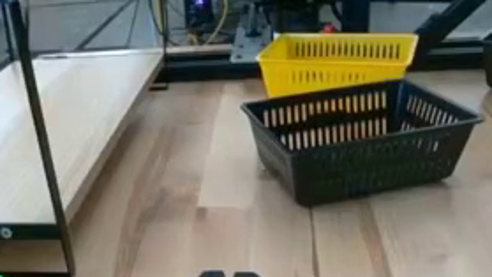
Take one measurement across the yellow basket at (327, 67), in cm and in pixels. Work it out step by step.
Physical span ≈ 16.7 cm
Edges: (261, 67), (414, 48)
Span in the image = sqrt((414 - 261)^2 + (67 - 48)^2) = 154 px
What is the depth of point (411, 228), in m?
0.404
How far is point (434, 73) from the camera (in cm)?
68.6
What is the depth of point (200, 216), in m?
0.444
